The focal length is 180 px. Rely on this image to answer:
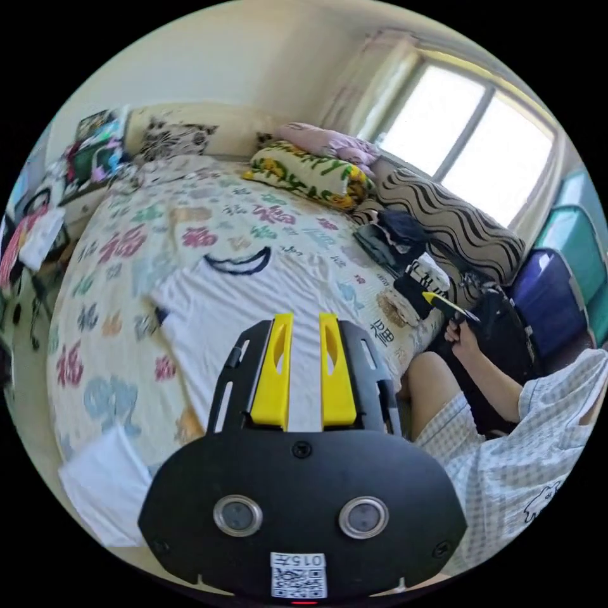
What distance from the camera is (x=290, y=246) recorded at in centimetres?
75.6

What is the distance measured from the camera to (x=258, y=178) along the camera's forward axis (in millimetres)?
1188

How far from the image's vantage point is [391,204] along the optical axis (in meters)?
1.15

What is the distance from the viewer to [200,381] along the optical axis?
1.150ft

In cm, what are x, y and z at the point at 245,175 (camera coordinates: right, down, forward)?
(-49.8, -111.3, 116.7)

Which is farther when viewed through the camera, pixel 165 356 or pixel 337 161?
pixel 337 161

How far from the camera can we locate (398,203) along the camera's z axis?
1.11m

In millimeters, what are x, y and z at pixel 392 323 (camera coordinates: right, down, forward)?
(365, 55, 692)

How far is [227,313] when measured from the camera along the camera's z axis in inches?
18.64

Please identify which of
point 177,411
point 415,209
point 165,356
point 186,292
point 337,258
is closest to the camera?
point 177,411

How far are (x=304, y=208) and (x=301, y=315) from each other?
0.91 meters

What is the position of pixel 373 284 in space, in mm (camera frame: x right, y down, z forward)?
(331, -127, 819)

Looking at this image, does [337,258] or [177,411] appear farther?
[337,258]

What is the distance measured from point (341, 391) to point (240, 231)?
80.6 cm

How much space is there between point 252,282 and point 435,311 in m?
1.02

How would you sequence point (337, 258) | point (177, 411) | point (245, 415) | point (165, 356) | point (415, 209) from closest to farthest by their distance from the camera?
1. point (245, 415)
2. point (177, 411)
3. point (165, 356)
4. point (337, 258)
5. point (415, 209)

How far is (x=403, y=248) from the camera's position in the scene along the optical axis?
0.92 metres

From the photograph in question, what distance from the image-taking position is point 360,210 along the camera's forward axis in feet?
4.31

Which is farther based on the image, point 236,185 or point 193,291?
point 236,185

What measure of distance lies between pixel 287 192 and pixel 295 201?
0.19 m

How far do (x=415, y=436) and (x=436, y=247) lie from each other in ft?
3.85

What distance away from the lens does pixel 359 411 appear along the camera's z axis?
0.202ft

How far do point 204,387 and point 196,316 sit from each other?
0.634 feet
